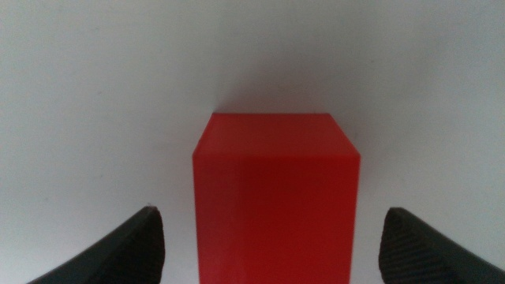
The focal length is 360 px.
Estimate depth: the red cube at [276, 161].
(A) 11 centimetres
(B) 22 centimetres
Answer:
A
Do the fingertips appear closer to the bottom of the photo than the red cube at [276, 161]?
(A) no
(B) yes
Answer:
B
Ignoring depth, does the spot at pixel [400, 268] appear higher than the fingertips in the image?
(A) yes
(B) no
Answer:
B
